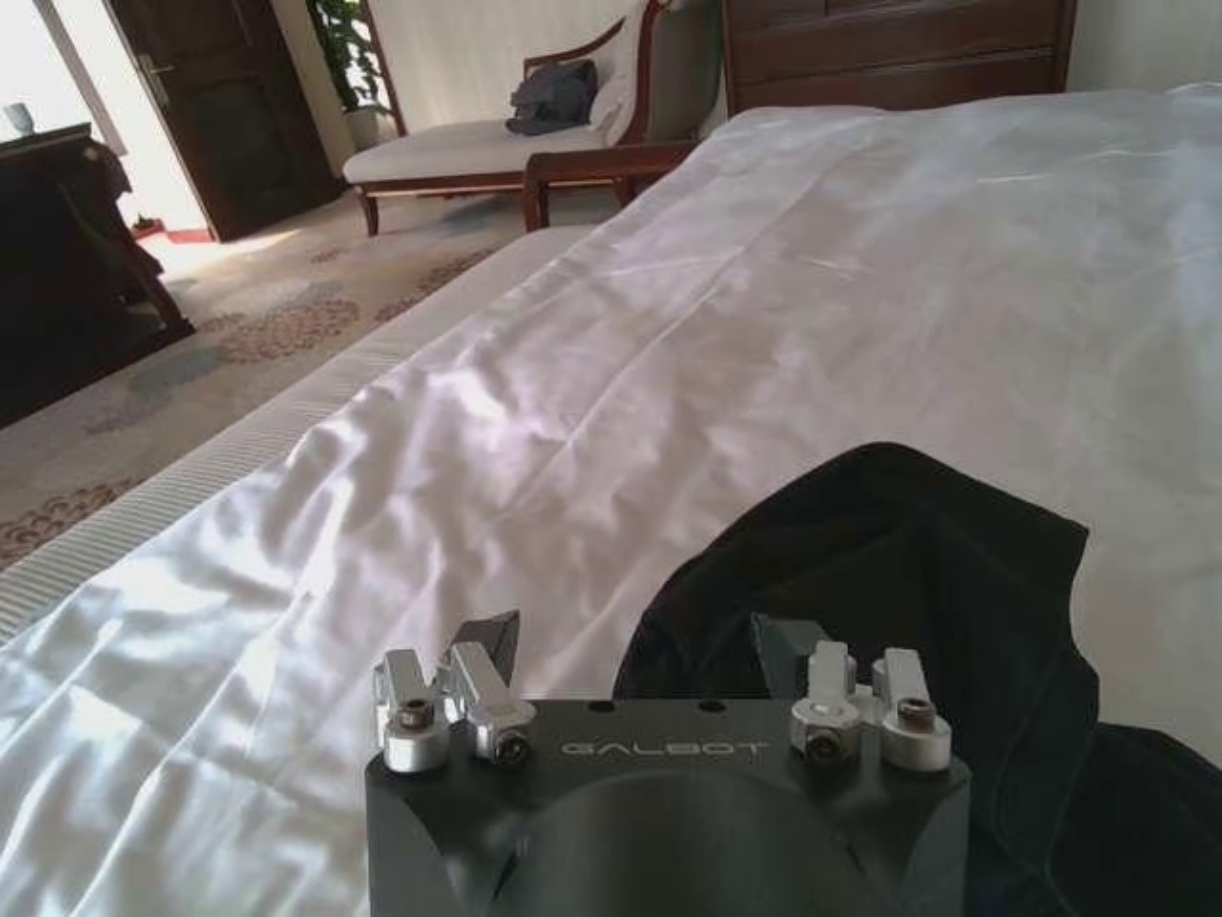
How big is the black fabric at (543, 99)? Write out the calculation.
Physical size ≈ 37.6 cm
Opposite edges: (513, 105), (596, 91)
Apparent size = √((596 − 513)² + (105 − 91)²) = 84 px
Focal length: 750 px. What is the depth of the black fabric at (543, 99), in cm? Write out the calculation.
Depth = focal length × physical size ÷ apparent size = 750 × 37.6 ÷ 84 = 335.7 cm
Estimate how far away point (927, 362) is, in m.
0.569
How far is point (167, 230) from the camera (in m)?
4.482
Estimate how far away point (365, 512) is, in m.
0.534
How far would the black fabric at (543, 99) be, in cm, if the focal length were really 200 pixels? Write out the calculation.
Depth = focal length × physical size ÷ apparent size = 200 × 37.6 ÷ 84 = 89.5 cm
